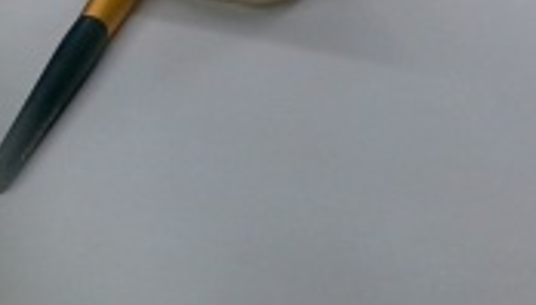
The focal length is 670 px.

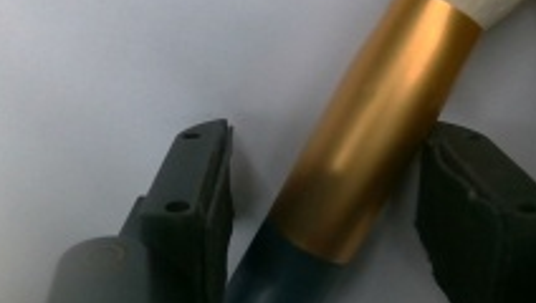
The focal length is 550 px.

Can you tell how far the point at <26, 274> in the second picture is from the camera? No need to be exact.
0.11 metres.
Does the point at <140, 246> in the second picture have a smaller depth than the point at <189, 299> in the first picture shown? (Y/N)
Y.
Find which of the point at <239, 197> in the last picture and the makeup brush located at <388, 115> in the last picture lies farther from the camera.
The point at <239, 197> in the last picture.
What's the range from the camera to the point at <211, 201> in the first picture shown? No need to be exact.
0.22 metres.
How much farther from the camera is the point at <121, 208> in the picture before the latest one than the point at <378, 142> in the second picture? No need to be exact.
0.13 metres.
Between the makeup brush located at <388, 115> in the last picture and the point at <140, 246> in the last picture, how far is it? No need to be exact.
0.04 metres.
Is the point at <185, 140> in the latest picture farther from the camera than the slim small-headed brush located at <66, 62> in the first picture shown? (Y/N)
N.
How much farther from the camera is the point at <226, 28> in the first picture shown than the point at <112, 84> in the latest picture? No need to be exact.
0.20 metres.
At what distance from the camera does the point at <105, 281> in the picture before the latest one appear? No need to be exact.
0.20 metres.
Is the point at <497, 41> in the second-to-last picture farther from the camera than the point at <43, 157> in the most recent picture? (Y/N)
Y.
